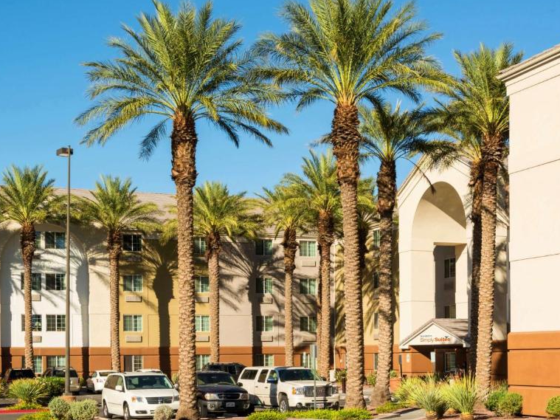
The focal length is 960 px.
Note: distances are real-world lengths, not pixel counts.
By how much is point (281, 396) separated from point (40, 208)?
3232 centimetres

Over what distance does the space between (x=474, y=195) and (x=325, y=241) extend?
55.2 feet

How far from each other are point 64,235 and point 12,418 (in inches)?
1267

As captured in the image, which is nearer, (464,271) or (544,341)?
(544,341)

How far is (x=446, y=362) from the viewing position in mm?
53595

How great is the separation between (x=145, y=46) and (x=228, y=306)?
40372 mm

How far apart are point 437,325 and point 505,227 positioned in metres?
6.41

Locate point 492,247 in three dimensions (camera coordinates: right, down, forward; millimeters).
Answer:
(7786, 1379, 35312)

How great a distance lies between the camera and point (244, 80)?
111ft

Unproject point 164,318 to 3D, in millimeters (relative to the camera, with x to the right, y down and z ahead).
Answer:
(-8414, 7878, 69797)

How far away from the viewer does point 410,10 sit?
33.1 meters

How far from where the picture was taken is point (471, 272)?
45883mm

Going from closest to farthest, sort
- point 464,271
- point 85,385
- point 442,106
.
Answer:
point 442,106 < point 464,271 < point 85,385

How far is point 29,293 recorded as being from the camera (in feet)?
204

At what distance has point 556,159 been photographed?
30.8 meters

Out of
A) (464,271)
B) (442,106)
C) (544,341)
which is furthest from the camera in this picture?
(464,271)

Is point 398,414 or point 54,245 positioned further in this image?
point 54,245

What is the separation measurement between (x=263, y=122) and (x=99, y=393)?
30.3 meters

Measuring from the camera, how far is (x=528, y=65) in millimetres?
31934

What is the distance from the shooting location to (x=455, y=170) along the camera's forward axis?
47.9 metres

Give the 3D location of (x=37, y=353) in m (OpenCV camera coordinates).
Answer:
(-16.59, 9.86, 65.79)

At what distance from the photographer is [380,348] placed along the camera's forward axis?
3709 centimetres

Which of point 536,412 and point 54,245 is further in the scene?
point 54,245
